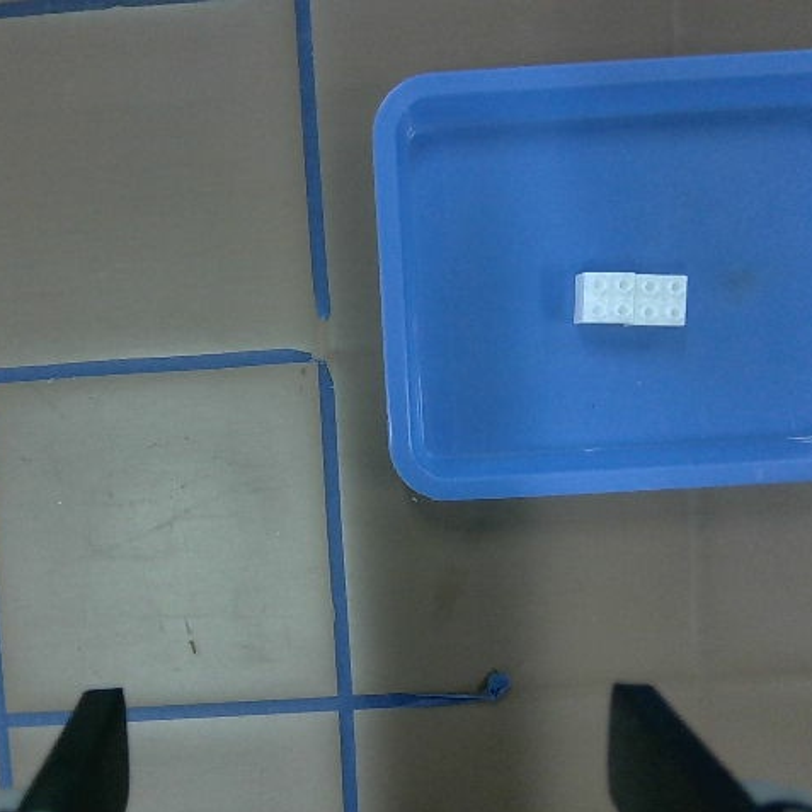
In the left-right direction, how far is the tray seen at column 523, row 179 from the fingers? Right: 4.9 inches
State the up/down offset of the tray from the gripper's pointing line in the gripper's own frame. Up: 6.6 inches
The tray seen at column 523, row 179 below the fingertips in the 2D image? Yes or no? No
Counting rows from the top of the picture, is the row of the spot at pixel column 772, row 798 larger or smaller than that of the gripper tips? Larger
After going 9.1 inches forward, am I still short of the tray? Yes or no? Yes
